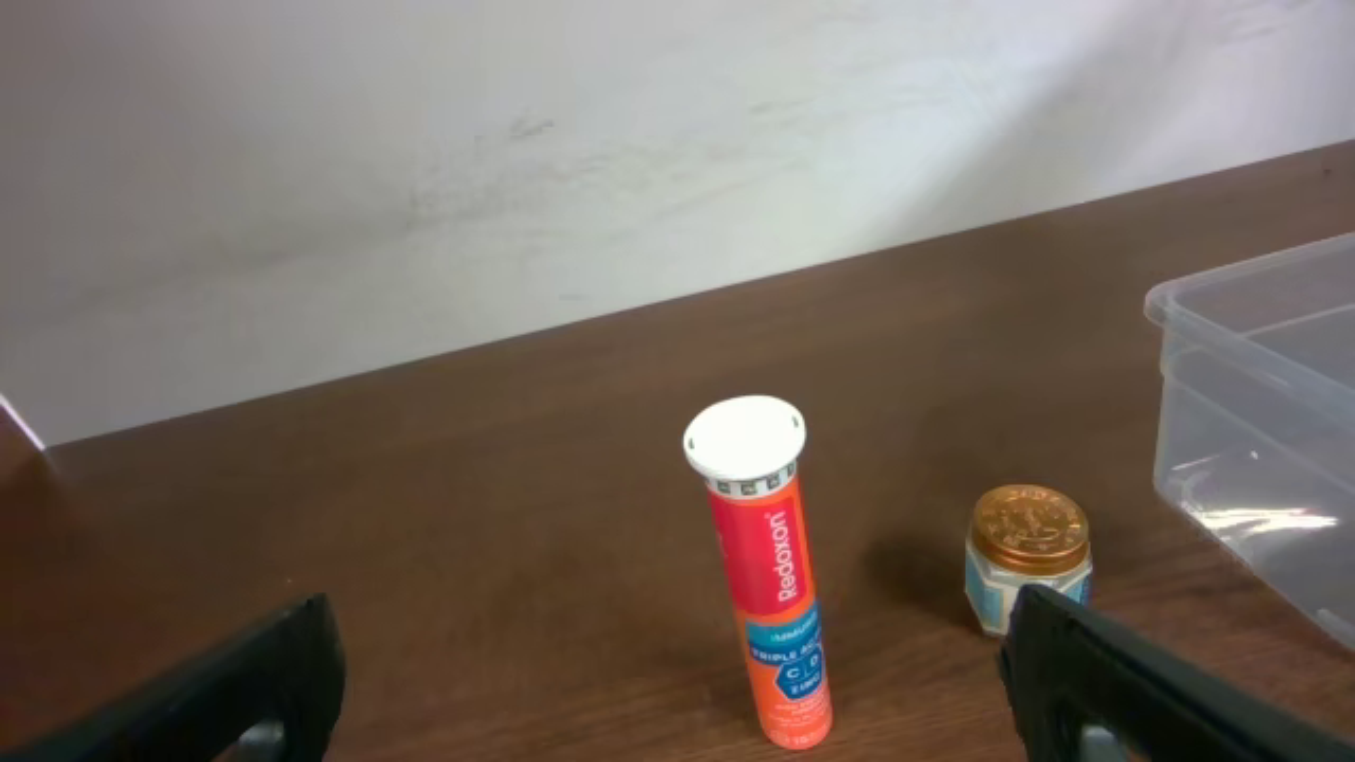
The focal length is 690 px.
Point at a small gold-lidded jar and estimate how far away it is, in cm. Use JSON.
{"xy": [1027, 547], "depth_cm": 23.9}
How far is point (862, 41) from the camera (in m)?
0.54
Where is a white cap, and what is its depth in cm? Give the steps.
Location: (746, 434)
Edge pixels: (684, 438), (805, 438)
Span in pixels = 805 - 684 = 121 px
Physical span ≈ 3.2 cm
Depth = focal length × physical span / span in pixels = 690 × 3.2 / 121 = 18.2 cm
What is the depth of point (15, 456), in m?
0.61
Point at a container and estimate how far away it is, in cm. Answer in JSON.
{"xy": [1254, 468], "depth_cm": 25.3}
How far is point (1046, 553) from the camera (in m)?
0.24
